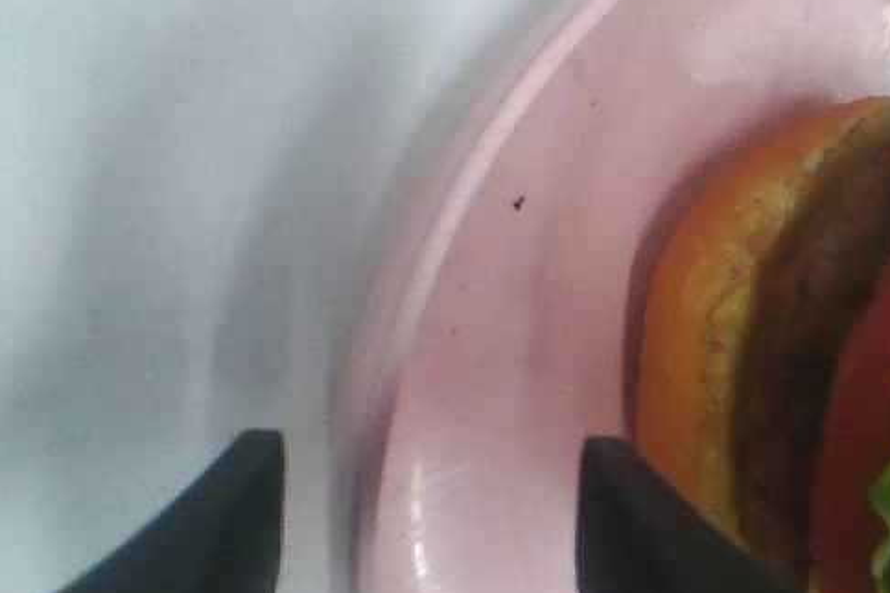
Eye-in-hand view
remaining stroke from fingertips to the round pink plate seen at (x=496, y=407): 3.1 cm
